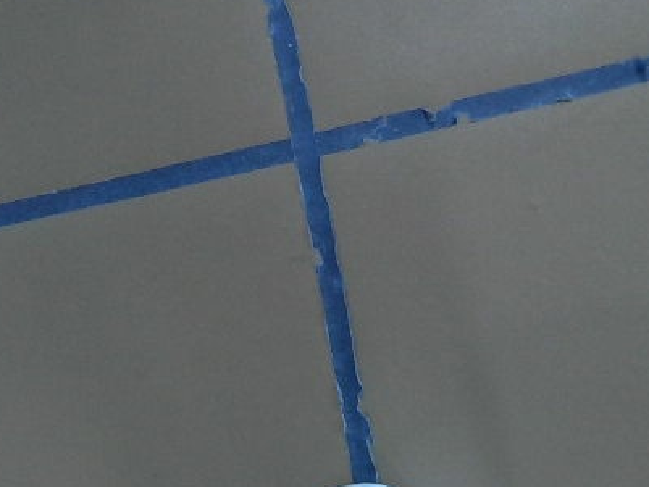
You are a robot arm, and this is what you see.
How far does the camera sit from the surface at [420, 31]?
29.7 cm
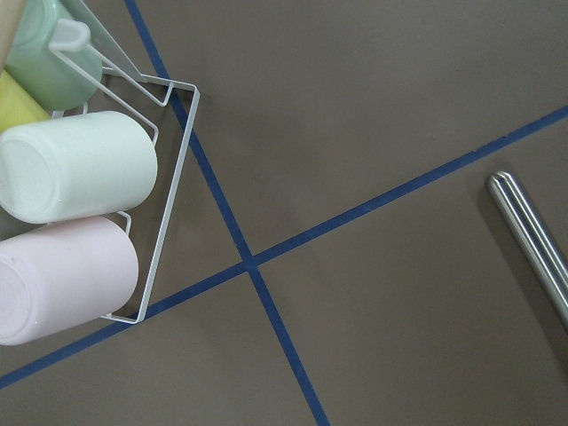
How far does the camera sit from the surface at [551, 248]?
36.6 cm
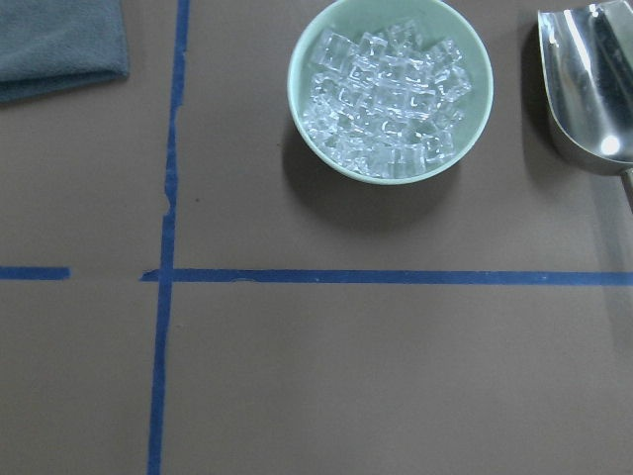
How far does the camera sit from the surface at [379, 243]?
34.6 cm
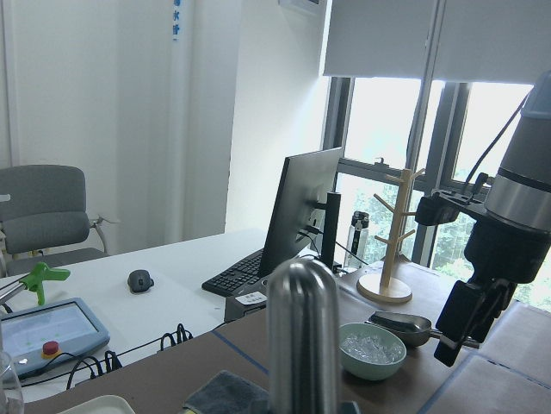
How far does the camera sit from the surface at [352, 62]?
251.4 cm
